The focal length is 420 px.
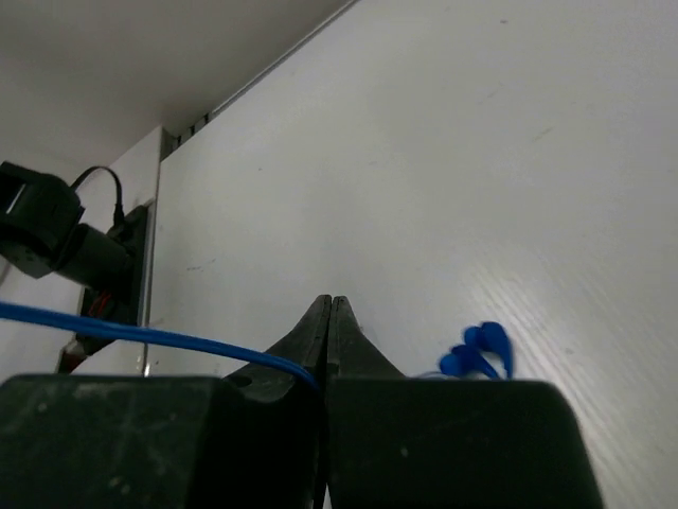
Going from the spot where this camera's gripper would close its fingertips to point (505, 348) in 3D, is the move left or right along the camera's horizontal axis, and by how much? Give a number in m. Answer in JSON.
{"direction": "right", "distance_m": 0.088}

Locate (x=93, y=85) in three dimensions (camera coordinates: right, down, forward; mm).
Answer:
(-376, -245, 607)

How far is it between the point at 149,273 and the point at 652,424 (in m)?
0.46

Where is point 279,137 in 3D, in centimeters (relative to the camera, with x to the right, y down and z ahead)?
(-7.7, -12.8, 46.4)

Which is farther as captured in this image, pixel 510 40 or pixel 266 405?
pixel 510 40

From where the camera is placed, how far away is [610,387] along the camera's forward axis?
0.618ft

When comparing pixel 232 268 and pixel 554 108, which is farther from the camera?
pixel 232 268

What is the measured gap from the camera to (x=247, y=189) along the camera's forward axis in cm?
44.4

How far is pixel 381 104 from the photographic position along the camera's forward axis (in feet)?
1.29

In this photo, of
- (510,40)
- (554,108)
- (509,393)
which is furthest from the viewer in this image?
(510,40)

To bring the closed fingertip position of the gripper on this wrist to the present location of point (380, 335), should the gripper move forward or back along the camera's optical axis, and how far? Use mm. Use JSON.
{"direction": "forward", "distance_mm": 118}

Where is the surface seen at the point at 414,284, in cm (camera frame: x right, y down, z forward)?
(4.3, 2.2, 27.3)

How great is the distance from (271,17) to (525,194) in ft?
1.66

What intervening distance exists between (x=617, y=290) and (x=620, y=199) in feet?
0.18

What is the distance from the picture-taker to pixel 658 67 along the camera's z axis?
259 millimetres

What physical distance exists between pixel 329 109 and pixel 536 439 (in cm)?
43.9

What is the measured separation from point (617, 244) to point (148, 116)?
67.0cm

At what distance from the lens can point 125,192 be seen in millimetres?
607

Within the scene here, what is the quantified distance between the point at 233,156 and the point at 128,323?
221 millimetres

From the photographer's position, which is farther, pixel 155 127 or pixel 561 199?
pixel 155 127

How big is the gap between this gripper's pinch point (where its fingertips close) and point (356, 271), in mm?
156

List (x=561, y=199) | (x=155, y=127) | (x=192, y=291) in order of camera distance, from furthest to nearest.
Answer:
(x=155, y=127) > (x=192, y=291) > (x=561, y=199)

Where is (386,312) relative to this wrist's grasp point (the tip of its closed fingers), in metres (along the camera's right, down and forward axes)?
(0.031, 0.021, 0.125)

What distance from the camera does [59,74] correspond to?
23.10 inches

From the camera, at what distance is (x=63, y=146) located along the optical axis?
0.66 meters

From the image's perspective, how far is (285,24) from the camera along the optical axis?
61.1 centimetres

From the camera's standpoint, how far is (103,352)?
418mm
